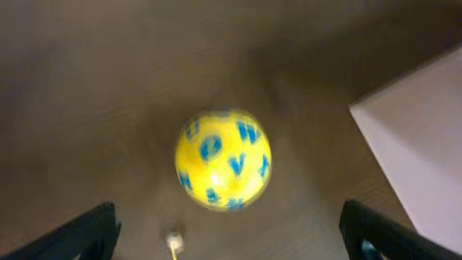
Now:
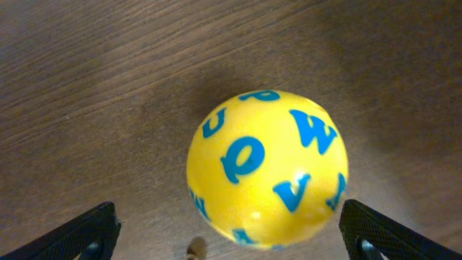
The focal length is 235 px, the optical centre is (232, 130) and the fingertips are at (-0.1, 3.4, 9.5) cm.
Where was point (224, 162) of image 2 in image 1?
[200, 150]
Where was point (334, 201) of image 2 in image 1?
[261, 170]
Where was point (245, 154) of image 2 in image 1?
[212, 145]
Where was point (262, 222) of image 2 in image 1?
[222, 182]
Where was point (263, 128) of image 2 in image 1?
[221, 131]
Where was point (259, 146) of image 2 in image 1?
[219, 140]
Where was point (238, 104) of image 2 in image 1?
[207, 119]
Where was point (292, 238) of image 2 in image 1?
[239, 191]
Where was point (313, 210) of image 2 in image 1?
[250, 174]
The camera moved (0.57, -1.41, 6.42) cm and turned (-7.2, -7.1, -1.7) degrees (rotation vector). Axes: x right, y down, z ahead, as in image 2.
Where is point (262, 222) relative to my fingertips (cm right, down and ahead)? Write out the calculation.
Same point in image 1: (222, 182)
Lens distortion: small
Without the rotation = (222, 182) rotated by (7.2, 7.1, 1.7) degrees = (250, 152)
Shift in y = 152 - 222 = -70 px
Pixels from centre = 152 - 130 = 22 px
Depth = (focal length × move down - pixels from centre × move ahead) / shift = (235 × (-1.41) - 22 × 6.42) / (-70) = (-331.35 - 141.24) / (-70) = -472.59 / (-70) = 6.8 cm
Right of the camera = (x - centre x) × depth / focal length = (262 - 232) × 6.8 / 235 = 0.9 cm
Down from the camera = (y - centre y) × depth / focal length = (222 - 130) × 6.8 / 235 = 2.7 cm
Offset = (right, down, depth) - fingertips = (0.9, 2.7, 6.8) - (-0.1, 3.4, 9.5) = (1.0, -0.7, -2.7) cm
Between the fingers? no
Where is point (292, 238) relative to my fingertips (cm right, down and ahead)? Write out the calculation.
Same point in image 1: (239, 191)
Lens distortion: small
Without the rotation = (239, 191) rotated by (7.2, 7.1, 1.7) degrees = (267, 161)
Shift in y = 161 - 238 = -77 px
Pixels from centre = 161 - 130 = 31 px
Depth = (focal length × move down - pixels from centre × move ahead) / shift = (235 × (-1.41) - 31 × 6.42) / (-77) = (-331.35 - 199.02) / (-77) = -530.37 / (-77) = 6.9 cm
Right of the camera = (x - centre x) × depth / focal length = (292 - 232) × 6.9 / 235 = 1.8 cm
Down from the camera = (y - centre y) × depth / focal length = (238 - 130) × 6.9 / 235 = 3.2 cm
Offset = (right, down, depth) - fingertips = (1.8, 3.2, 6.9) - (-0.1, 3.4, 9.5) = (1.9, -0.2, -2.6) cm
Between the fingers? maybe
